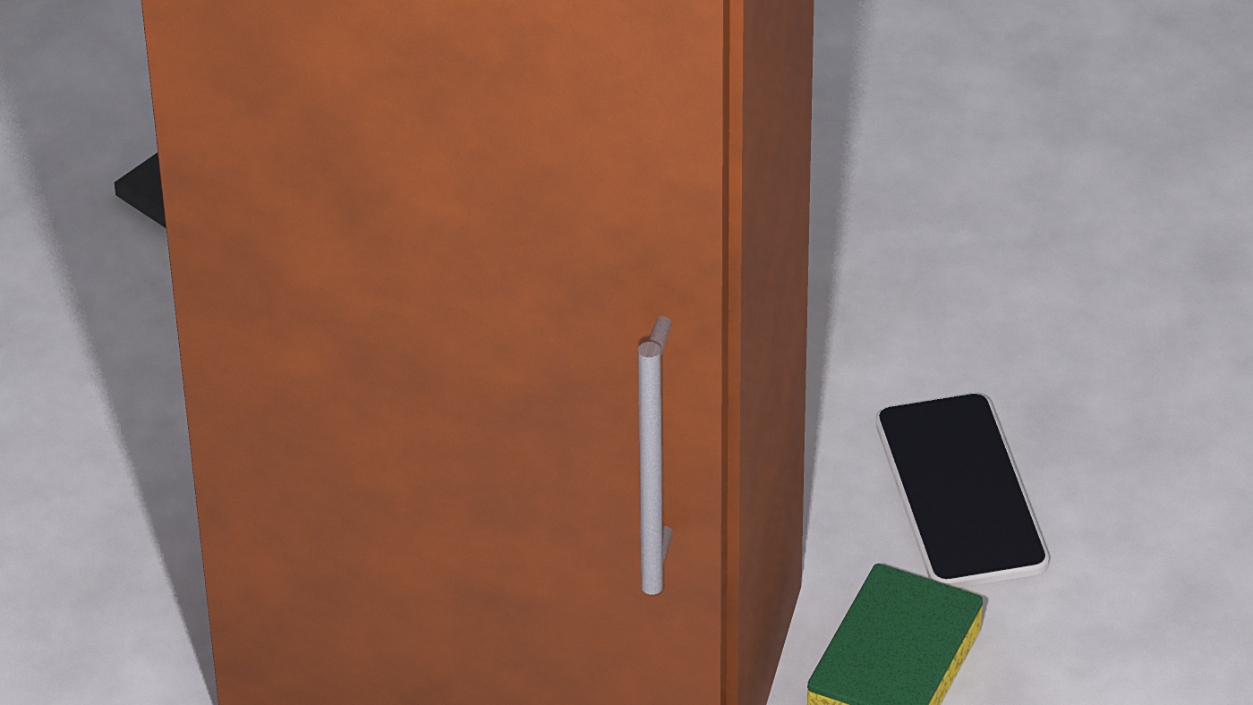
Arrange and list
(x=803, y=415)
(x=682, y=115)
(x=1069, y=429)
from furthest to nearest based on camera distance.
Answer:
(x=1069, y=429) → (x=803, y=415) → (x=682, y=115)

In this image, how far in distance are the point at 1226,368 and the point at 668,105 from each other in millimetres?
700

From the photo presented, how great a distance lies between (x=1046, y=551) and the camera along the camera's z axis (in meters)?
2.687

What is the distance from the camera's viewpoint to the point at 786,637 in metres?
2.651

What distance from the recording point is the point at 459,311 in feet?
7.646

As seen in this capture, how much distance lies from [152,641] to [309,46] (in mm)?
538

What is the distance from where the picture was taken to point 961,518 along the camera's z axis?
2705 mm

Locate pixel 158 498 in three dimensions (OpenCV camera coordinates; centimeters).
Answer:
(-27.1, 8.5, 273.5)

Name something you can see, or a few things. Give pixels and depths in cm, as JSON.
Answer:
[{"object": "phone", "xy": [961, 490], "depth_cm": 272.0}]

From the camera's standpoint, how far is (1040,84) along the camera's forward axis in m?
2.984

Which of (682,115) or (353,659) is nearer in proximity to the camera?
(682,115)

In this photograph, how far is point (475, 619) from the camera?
2489mm

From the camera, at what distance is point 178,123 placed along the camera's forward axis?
7.502 feet

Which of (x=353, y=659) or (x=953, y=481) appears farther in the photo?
(x=953, y=481)

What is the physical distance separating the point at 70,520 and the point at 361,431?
369 mm

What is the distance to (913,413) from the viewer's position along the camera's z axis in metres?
2.765

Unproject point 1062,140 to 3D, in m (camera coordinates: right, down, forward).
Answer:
(0.273, -0.132, 2.946)

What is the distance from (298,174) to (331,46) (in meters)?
0.089
